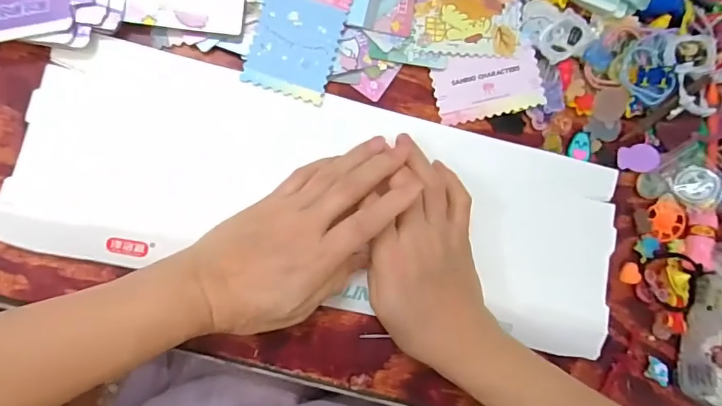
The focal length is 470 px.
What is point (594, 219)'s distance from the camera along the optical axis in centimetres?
39.7

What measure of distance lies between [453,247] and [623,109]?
0.646ft

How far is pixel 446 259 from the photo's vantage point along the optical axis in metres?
0.330

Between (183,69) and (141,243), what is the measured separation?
13.0cm

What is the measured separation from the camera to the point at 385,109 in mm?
368

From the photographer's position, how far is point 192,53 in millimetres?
342

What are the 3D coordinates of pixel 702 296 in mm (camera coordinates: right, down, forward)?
(278, 76, 400)

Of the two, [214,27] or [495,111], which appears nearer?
[214,27]

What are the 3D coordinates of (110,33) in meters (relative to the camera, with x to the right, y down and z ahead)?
(-0.178, -0.120, 0.324)

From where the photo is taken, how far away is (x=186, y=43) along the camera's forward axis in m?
0.340

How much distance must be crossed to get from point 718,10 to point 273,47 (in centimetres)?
37.6

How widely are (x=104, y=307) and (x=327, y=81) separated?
21.5 cm

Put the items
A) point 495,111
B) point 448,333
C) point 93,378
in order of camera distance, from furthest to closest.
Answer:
1. point 495,111
2. point 448,333
3. point 93,378

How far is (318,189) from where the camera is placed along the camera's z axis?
31.4cm

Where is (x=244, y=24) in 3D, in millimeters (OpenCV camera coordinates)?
(-87, -133, 345)

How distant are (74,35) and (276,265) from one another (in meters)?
0.210

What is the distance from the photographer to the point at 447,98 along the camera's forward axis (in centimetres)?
38.0

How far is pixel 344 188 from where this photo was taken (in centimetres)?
31.2

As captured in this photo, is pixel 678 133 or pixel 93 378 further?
pixel 678 133

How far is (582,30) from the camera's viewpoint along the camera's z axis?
1.263ft

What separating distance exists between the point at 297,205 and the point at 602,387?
297 mm

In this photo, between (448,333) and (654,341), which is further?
(654,341)

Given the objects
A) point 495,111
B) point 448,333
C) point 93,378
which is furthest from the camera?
point 495,111
